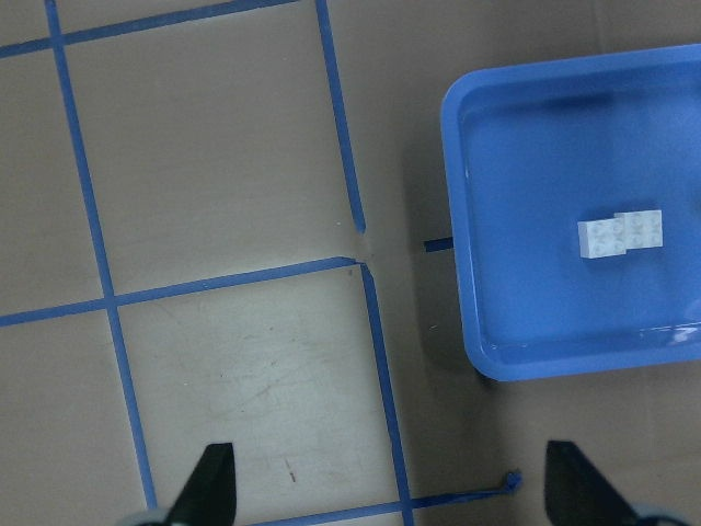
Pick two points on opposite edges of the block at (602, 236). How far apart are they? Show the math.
Actual span ≈ 3.1 cm
Edges: (601, 220), (604, 255)
Span in pixels = sqrt((604 - 601)^2 + (255 - 220)^2) = 35 px
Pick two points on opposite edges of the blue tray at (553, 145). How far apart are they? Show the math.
Actual span ≈ 26.6 cm
Edges: (568, 60), (601, 370)
Span in pixels = sqrt((601 - 568)^2 + (370 - 60)^2) = 312 px
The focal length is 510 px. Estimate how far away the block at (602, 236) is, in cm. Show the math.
Distance = focal length * actual span / span in pixels = 510 * 3.1 / 35 = 45.2 cm
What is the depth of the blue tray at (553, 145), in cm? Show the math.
Distance = focal length * actual span / span in pixels = 510 * 26.6 / 312 = 43.5 cm
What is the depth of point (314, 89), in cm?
46.0
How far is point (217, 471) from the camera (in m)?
0.127
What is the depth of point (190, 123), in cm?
46.5
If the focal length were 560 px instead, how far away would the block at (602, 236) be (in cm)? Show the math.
Distance = focal length * actual span / span in pixels = 560 * 3.1 / 35 = 49.6 cm
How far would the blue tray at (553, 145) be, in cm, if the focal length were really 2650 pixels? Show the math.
Distance = focal length * actual span / span in pixels = 2650 * 26.6 / 312 = 225.9 cm
